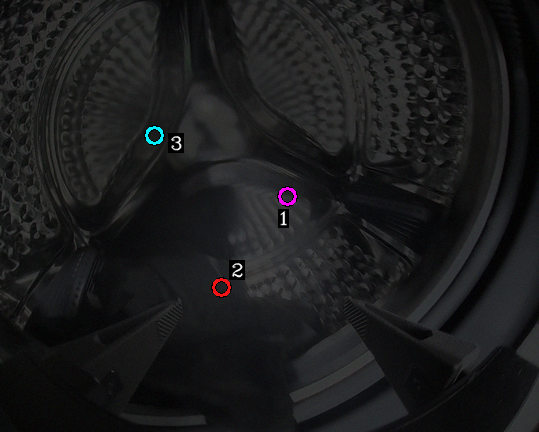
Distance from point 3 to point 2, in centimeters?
18.3 cm
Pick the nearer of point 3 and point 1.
point 3
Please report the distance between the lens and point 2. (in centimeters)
15.2 cm
